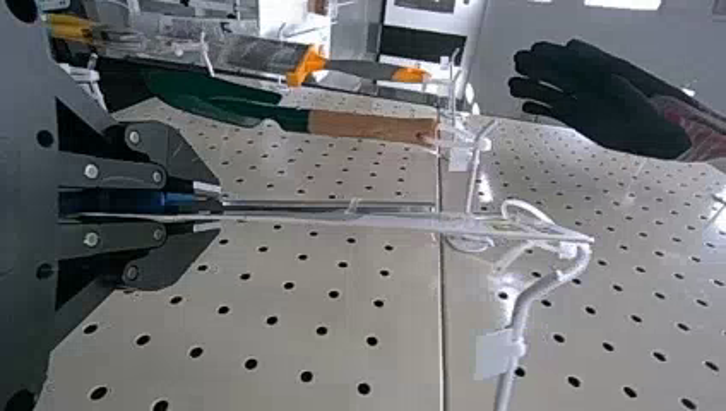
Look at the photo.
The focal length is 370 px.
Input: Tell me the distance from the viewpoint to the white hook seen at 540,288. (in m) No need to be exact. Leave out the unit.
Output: 0.11
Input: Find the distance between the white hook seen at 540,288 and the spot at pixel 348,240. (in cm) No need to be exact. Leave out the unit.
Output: 18
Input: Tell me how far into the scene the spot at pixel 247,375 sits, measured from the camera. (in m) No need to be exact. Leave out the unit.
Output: 0.18
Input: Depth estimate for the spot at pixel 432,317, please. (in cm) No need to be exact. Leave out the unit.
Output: 22
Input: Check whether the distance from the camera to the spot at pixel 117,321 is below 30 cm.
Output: Yes
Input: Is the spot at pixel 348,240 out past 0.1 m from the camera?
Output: Yes
